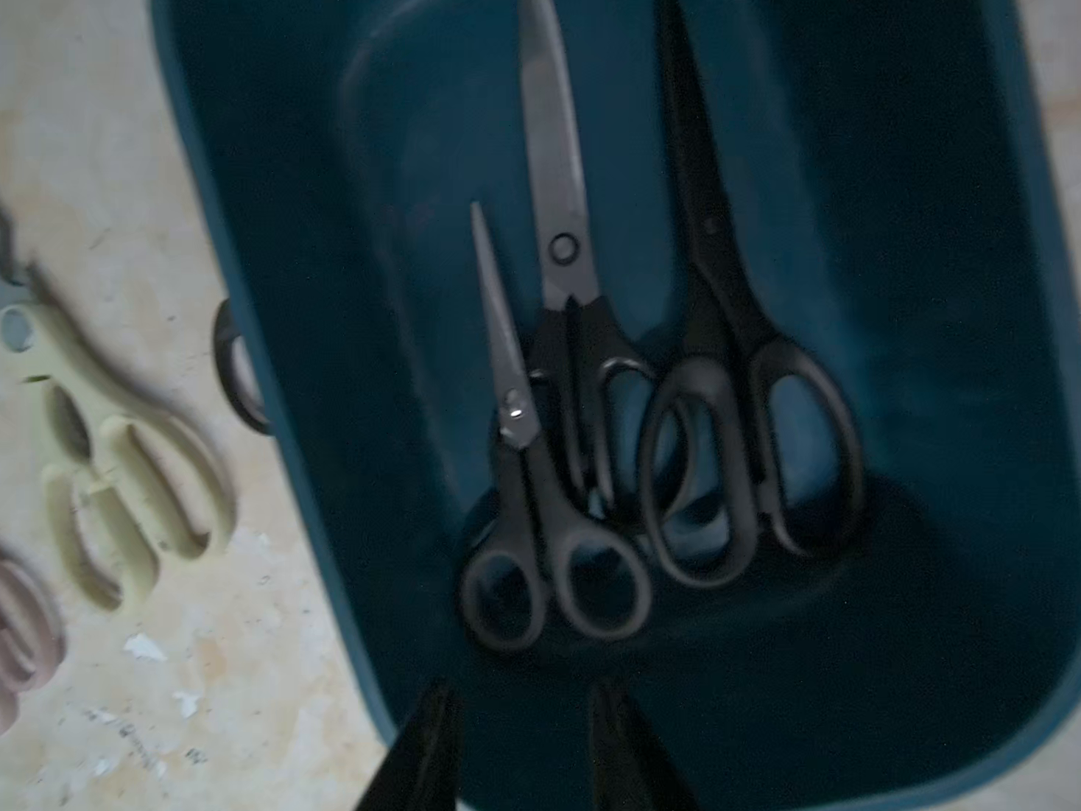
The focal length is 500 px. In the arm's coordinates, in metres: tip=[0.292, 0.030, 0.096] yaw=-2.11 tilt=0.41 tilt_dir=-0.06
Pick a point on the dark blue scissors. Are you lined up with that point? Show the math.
Dark blue scissors: pixel (730, 370)
Where the gripper would land: (536, 571)
Error right in the image ≈ 0.058 m
Error up in the image ≈ 0.061 m
Image right, in the arm's axes = (cos(yaw), sin(yaw)) = (cos(-2.11), sin(-2.11)) = (-0.513, -0.858)
Image up, in the arm's axes = (-sin(yaw), cos(yaw)) = (0.858, -0.513)
Move = error right * image right + error up * image up = 0.058 * (-0.513, -0.858) + 0.061 * (0.858, -0.513) = (0.023, -0.081) m
Goal = tip + move = (0.292, 0.030) + (0.023, -0.081) = (0.315, -0.051) m
Distance to move = sqrt(0.023^2 + (-0.081)^2) = 0.084 m
Lined up (within 0.02 m)? 0.084 >= 0.02, so no
